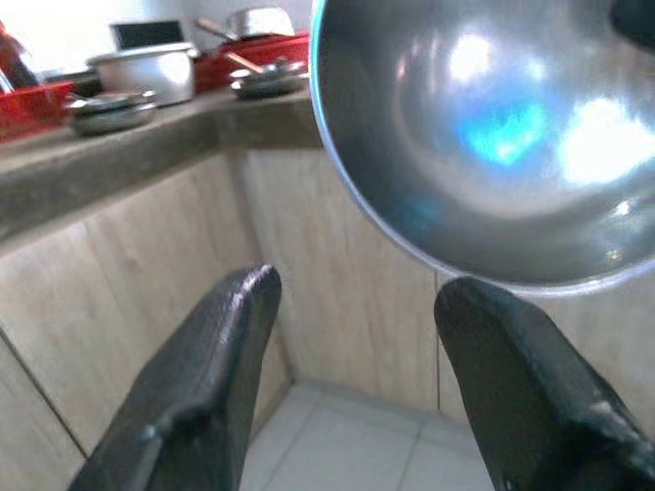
### I want to know how far the surface at 601,351 is from the camera. Give it in mm. Answer in JSON.
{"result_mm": 718}

### i need the depth for the bowl near 491,133
Give it in mm. Answer in JSON.
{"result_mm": 174}

### Given the surface at 460,118 and the surface at 194,190, return the one farther from the camera. Answer in JSON.
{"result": "surface at 194,190"}

### Checking: how far is the surface at 38,65 from my camera right now? Give it in mm. Answer in JSON.
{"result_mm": 997}

### Range to the surface at 215,173? Give it in mm. Answer in JSON.
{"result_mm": 835}

### Estimate the camera's range to the surface at 246,38. Give it in mm. Answer in JSON.
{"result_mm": 1084}

### What's the distance from my viewpoint to the surface at 434,376? Give it in mm. Answer in JSON.
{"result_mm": 960}

